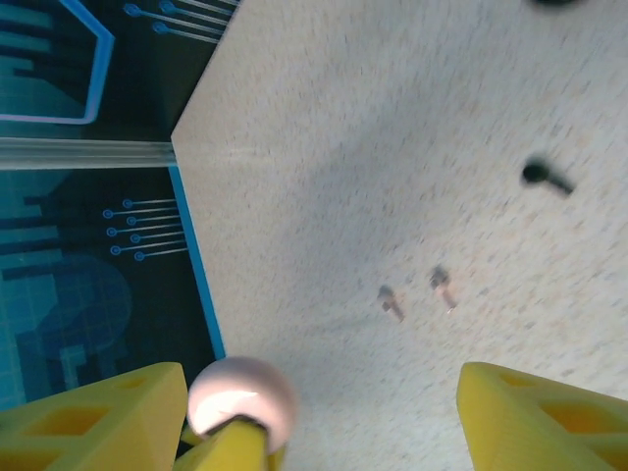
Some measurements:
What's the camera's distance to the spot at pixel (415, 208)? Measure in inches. About 13 inches.
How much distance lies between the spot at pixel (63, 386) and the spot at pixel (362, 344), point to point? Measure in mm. About 512 millimetres.
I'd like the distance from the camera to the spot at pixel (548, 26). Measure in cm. About 24 centimetres.
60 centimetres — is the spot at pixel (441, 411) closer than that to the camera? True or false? True.
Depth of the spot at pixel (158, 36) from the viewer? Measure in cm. About 54 centimetres.
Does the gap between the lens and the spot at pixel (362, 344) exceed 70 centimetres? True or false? False.
